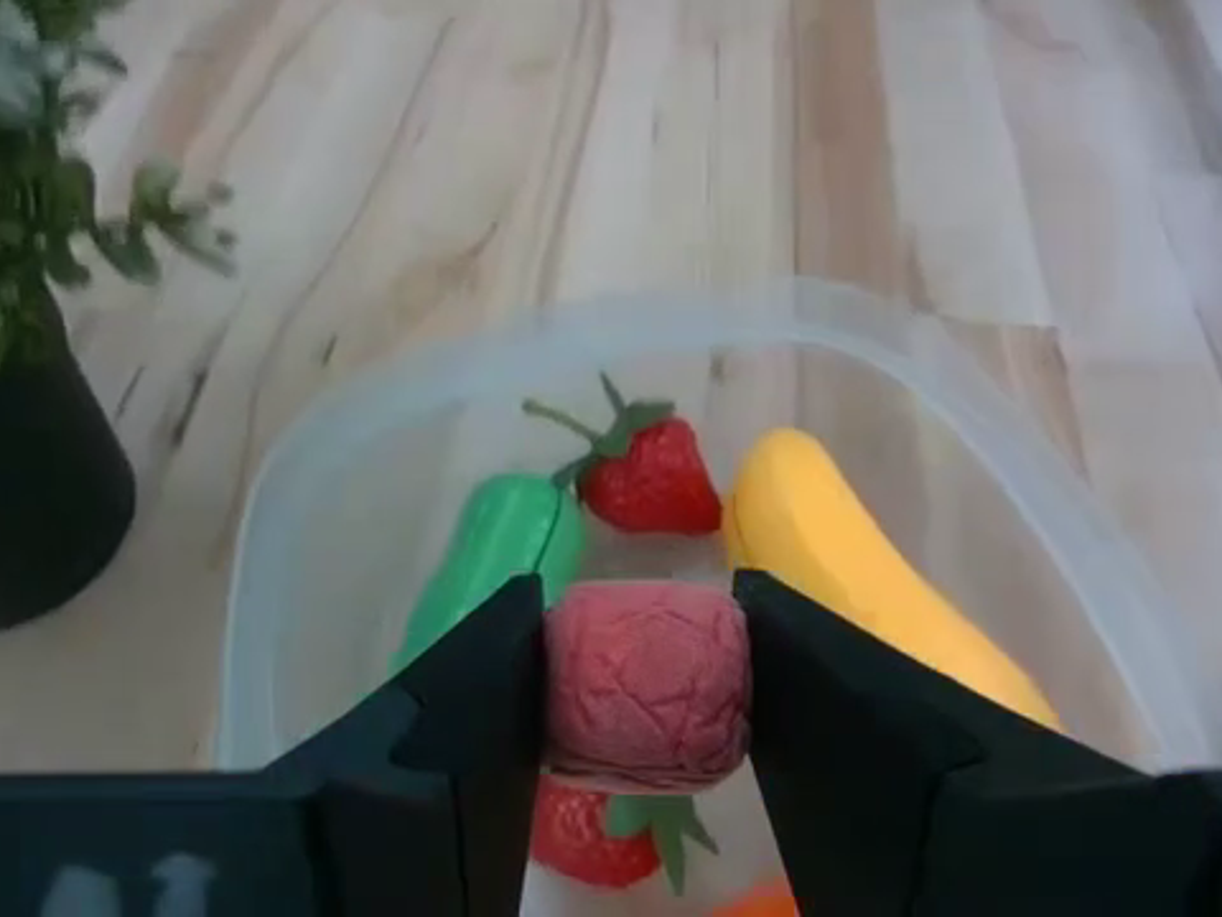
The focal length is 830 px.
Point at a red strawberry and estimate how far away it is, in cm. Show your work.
Pixel: (642, 475)
Endpoints: (576, 482), (696, 438)
Apparent size = √((696 - 576)² + (482 - 438)²) = 128 px
Physical size ≈ 3.0 cm
Depth = focal length × physical size / apparent size = 830 × 3.0 / 128 = 19.5 cm
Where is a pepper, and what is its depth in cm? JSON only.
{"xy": [518, 533], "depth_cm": 18.1}
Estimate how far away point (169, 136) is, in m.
0.330
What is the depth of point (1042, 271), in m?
0.268
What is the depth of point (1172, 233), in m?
0.277
